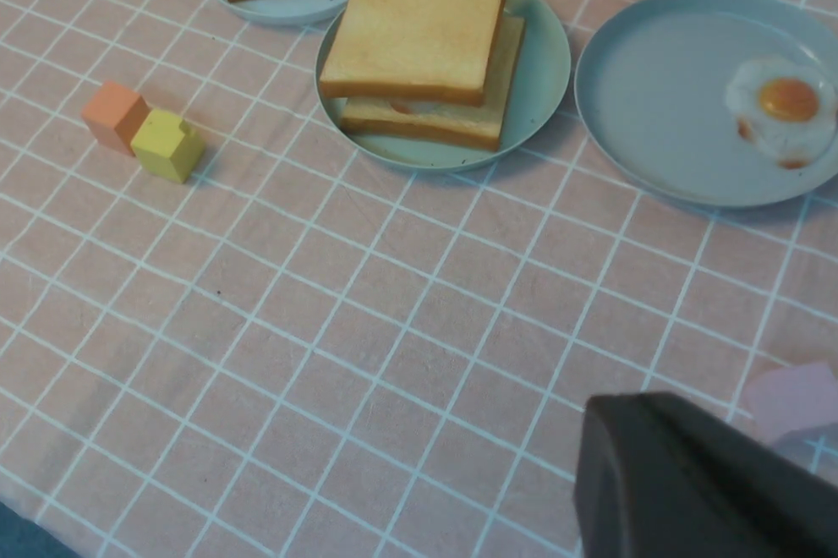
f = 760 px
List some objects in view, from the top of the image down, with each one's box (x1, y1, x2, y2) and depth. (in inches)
- sandwich: [340, 14, 525, 151], 21.2 in
- orange block: [81, 81, 151, 155], 22.3 in
- fried egg: [388, 100, 441, 115], 21.7 in
- yellow block: [131, 109, 205, 183], 21.6 in

